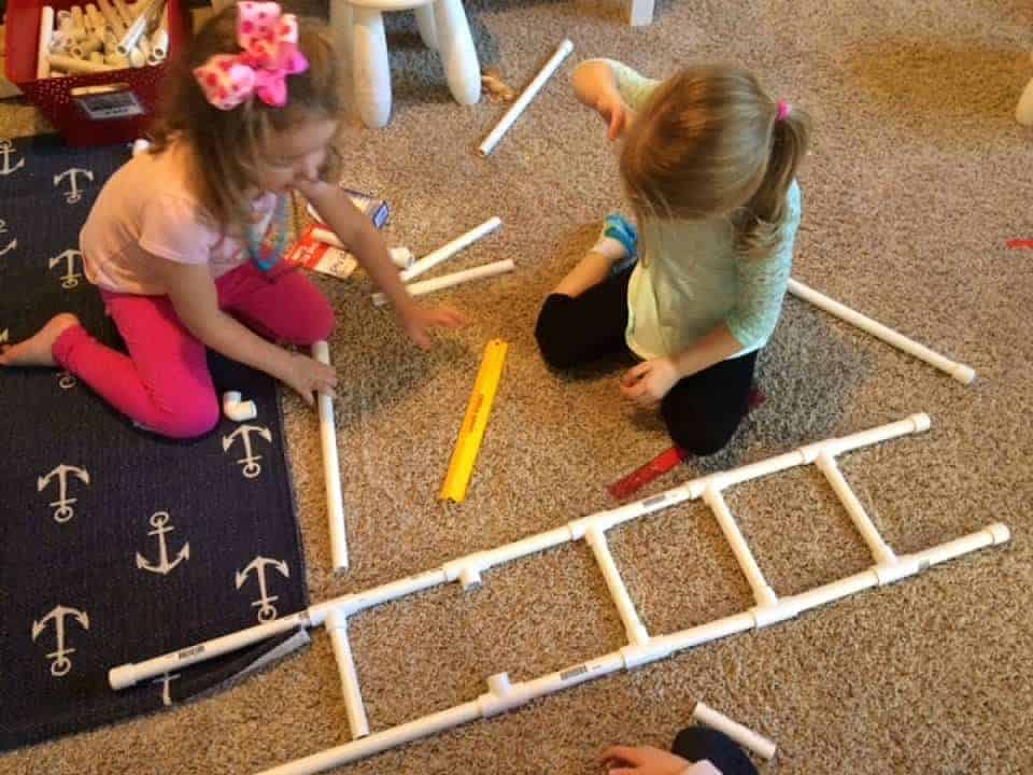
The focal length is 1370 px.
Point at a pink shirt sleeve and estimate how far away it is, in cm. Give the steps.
Pixel: (175, 230)
Edge pixels: (142, 209), (210, 252)
Size in pixels = √((210 - 142)² + (252 - 209)²) = 80 px
Actual size ≈ 10.5 cm
Distance = focal length × actual size / size in pixels = 1370 × 10.5 / 80 = 179.8 cm
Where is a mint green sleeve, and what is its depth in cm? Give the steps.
Pixel: (764, 284)
Edge pixels: (743, 347), (798, 187)
Size in pixels = √((798 - 743)² + (347 - 187)²) = 169 px
Actual size ≈ 23.0 cm
Distance = focal length × actual size / size in pixels = 1370 × 23.0 / 169 = 186.4 cm
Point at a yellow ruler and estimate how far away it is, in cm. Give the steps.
Pixel: (475, 421)
Edge pixels: (451, 498), (500, 339)
Size in pixels = √((500 - 451)² + (498 - 339)²) = 166 px
Actual size ≈ 25.3 cm
Distance = focal length × actual size / size in pixels = 1370 × 25.3 / 166 = 208.8 cm
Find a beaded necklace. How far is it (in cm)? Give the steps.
Pixel: (270, 238)
Edge pixels: (258, 267), (285, 196)
Size in pixels = √((285 - 258)² + (267 - 196)²) = 76 px
Actual size ≈ 10.9 cm
Distance = focal length × actual size / size in pixels = 1370 × 10.9 / 76 = 196.5 cm
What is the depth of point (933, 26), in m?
2.651
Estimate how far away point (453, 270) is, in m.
2.259
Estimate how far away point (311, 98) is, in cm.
165.2
